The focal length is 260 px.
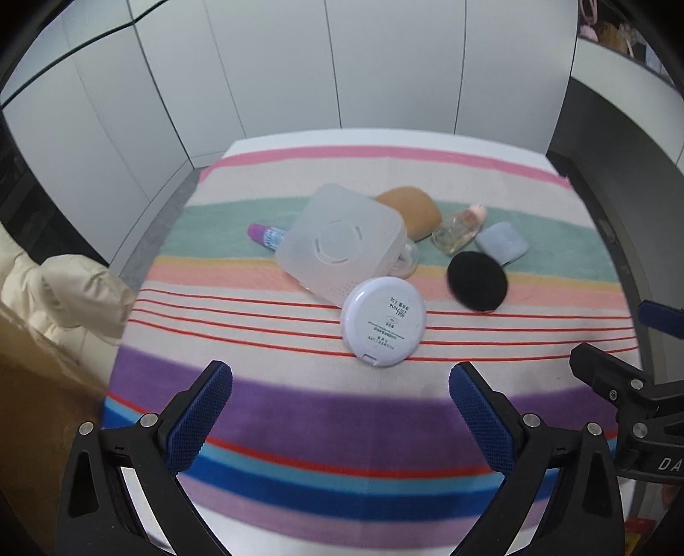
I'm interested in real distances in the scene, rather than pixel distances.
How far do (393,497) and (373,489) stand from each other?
1.4 cm

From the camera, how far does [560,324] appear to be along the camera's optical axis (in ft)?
0.55

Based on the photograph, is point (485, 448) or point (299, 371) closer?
point (485, 448)

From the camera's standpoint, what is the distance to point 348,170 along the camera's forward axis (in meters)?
0.29

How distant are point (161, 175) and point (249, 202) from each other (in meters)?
1.21

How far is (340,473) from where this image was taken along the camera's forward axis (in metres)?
0.14

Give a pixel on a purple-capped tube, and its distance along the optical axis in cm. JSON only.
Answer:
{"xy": [265, 233], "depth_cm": 22.6}

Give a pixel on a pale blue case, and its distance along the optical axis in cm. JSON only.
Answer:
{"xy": [502, 243], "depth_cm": 20.2}

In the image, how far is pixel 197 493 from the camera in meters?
0.13

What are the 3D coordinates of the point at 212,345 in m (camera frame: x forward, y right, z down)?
(0.190, -0.103, 0.046)

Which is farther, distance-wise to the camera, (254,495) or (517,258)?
(517,258)

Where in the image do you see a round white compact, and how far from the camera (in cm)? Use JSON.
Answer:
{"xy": [383, 321], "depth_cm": 15.7}

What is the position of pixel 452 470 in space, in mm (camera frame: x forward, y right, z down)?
(129, 73, 118)

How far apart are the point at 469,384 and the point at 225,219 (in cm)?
27.7

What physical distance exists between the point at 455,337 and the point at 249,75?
1170 mm

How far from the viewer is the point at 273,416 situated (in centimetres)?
16.0

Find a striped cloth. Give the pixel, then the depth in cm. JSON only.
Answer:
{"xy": [299, 406], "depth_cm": 16.3}

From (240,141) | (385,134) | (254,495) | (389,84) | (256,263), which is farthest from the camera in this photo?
(389,84)

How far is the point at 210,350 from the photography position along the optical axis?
0.618 feet

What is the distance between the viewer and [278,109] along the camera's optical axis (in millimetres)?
903

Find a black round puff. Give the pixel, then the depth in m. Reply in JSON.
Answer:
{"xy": [477, 280], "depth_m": 0.190}

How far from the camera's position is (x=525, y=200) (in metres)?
0.25

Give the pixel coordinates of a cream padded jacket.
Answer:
(64,294)
